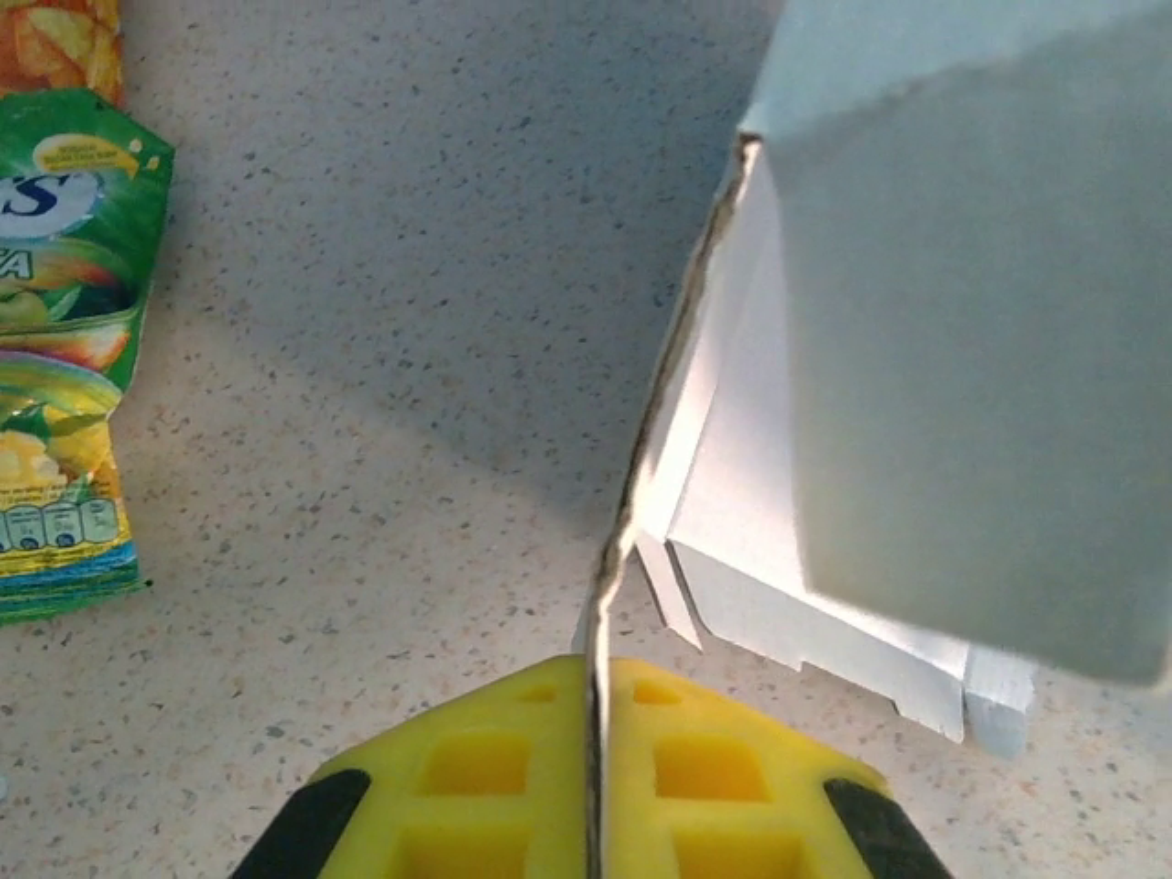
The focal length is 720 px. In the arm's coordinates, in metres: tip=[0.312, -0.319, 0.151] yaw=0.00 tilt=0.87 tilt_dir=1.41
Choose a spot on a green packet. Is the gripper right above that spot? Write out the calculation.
Green packet: at (83, 169)
Where the gripper would land: (517, 713)
Offset right in the picture ≈ -0.149 m
Offset up in the picture ≈ 0.161 m
Picture right, in the arm's axes = (cos(yaw), sin(yaw)) = (cos(0.00), sin(0.00)) = (1.000, 0.000)
Picture up, in the arm's axes = (-sin(yaw), cos(yaw)) = (0.000, 1.000)
Move = offset right × picture right + offset up × picture up = -0.149 × (1.000, 0.000) + 0.161 × (0.000, 1.000) = (-0.149, 0.161) m
Goal = tip + move = (0.312, -0.319) + (-0.149, 0.161) = (0.163, -0.158) m
Length of the move = √((-0.149)² + 0.161²) = 0.219 m
Lined up (within 0.02 m)? 0.219 ≥ 0.02, so no
